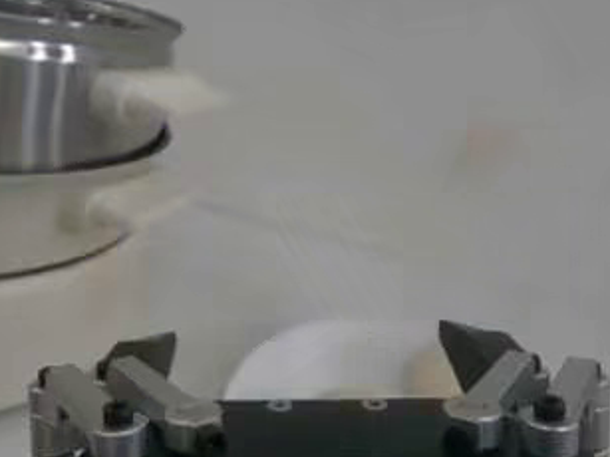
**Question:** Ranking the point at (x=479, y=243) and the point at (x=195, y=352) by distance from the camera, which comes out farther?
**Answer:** The point at (x=479, y=243).

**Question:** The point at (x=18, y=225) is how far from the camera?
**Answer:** 12.0 inches.

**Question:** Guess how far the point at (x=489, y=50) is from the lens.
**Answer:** 24.9 inches.

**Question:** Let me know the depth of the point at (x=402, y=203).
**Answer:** 26.8 inches.

